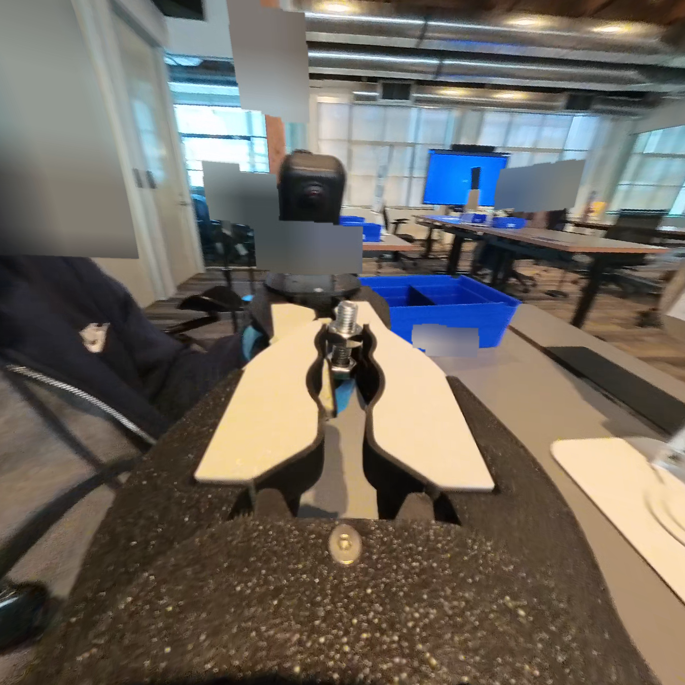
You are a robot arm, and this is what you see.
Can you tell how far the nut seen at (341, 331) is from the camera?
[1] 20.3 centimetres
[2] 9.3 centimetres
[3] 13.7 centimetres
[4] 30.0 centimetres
3
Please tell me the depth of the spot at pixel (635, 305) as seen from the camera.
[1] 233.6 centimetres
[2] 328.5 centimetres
2
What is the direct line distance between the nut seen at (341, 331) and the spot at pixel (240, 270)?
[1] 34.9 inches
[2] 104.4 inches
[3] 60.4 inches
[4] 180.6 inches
4
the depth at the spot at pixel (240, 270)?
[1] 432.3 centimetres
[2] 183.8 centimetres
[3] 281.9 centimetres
1
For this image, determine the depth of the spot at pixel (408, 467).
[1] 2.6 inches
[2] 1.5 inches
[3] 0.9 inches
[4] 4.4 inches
1
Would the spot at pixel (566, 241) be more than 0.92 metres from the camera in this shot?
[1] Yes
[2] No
1
